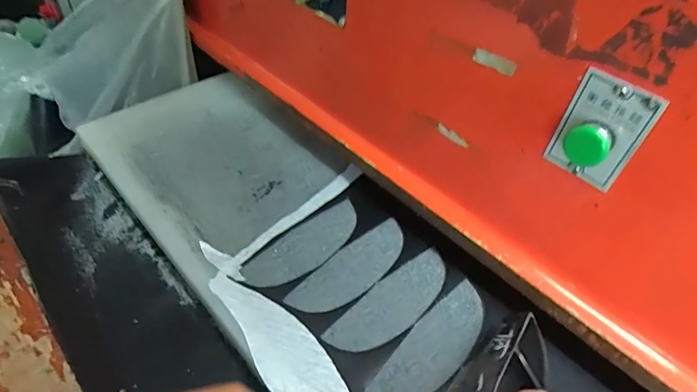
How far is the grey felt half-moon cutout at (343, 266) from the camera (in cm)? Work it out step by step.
Opposite edges: (298, 310), (400, 227)
Actual size ≈ 15.9 cm
Size in the image = √((400 − 298)² + (310 − 227)²) = 132 px
Focal length ≈ 440 px
Depth = focal length × actual size ÷ size in the image = 440 × 15.9 ÷ 132 = 53.0 cm
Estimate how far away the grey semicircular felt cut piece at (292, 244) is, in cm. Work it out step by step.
Opposite edges: (244, 282), (356, 214)
Actual size ≈ 16.4 cm
Size in the image = √((356 − 244)² + (282 − 214)²) = 131 px
Depth = focal length × actual size ÷ size in the image = 440 × 16.4 ÷ 131 = 55.1 cm
